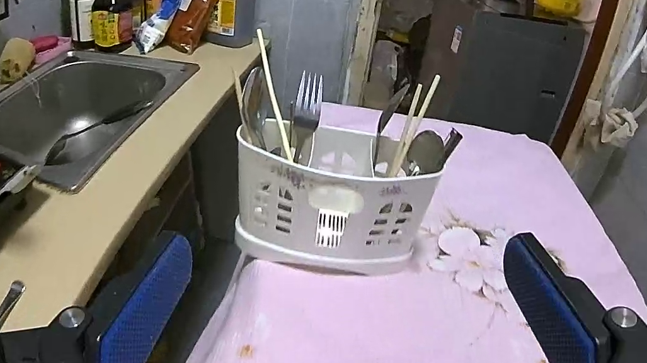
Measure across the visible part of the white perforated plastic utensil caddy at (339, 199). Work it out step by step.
True size ~ 17.3 cm
Opposite edges: (239, 185), (425, 211)
Size in the image = sqrt((425 - 239)**2 + (211 - 185)**2) = 188 px
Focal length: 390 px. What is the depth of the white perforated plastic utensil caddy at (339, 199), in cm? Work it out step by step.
Depth = focal length * true size / size in the image = 390 * 17.3 / 188 = 35.9 cm
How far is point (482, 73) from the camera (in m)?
1.322
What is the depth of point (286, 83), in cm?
100.1
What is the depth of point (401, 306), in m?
0.345
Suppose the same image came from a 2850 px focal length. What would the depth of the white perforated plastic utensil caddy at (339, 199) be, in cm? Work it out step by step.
Depth = focal length * true size / size in the image = 2850 * 17.3 / 188 = 262.3 cm
